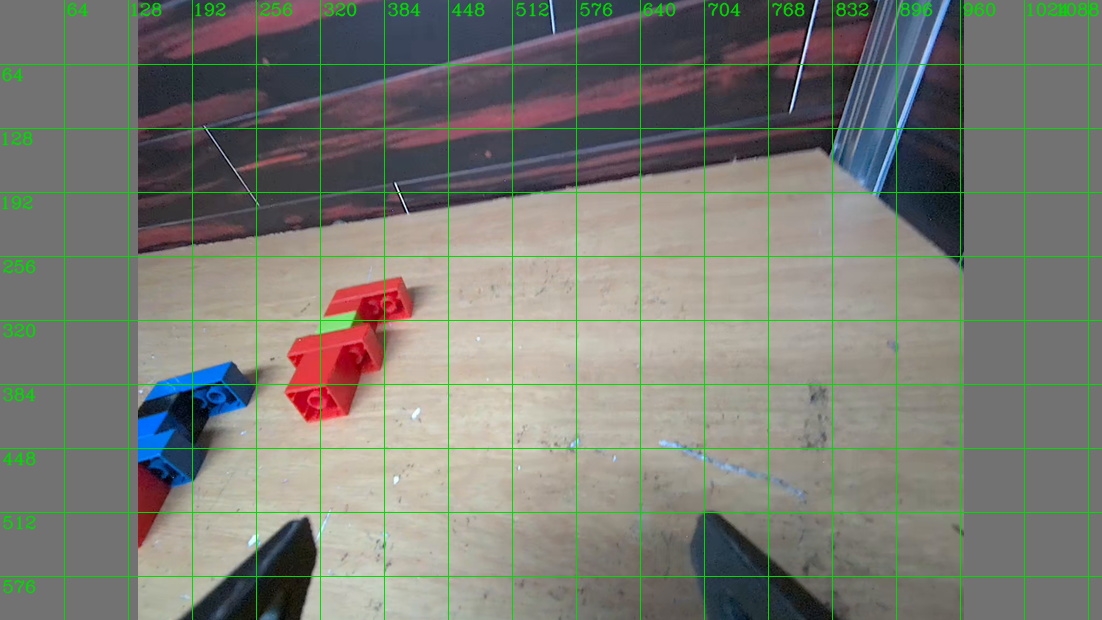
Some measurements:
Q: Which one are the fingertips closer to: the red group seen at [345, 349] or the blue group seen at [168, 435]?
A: the red group
